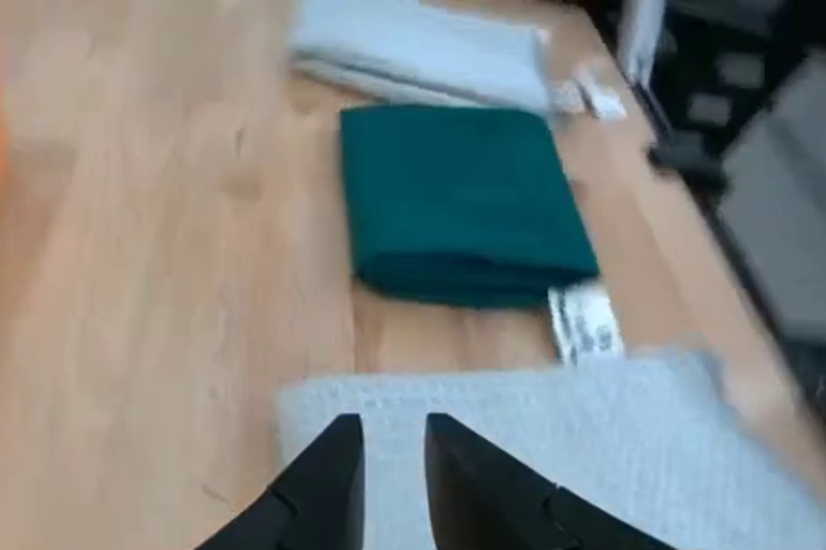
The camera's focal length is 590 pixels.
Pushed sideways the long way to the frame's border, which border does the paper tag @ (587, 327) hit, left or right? Left
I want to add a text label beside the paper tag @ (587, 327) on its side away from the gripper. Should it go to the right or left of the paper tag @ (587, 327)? Right
